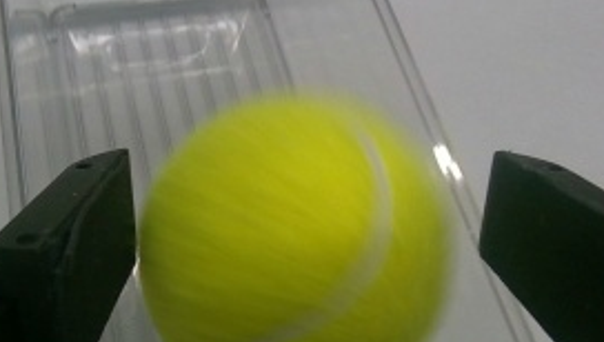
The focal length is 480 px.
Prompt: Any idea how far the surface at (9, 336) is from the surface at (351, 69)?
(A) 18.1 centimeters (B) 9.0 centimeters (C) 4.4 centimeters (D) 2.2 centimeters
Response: (A) 18.1 centimeters

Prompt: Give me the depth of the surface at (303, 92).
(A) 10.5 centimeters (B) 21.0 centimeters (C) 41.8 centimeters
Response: (B) 21.0 centimeters

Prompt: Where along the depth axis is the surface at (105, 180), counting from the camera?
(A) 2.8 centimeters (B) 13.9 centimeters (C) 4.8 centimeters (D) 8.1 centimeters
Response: (D) 8.1 centimeters

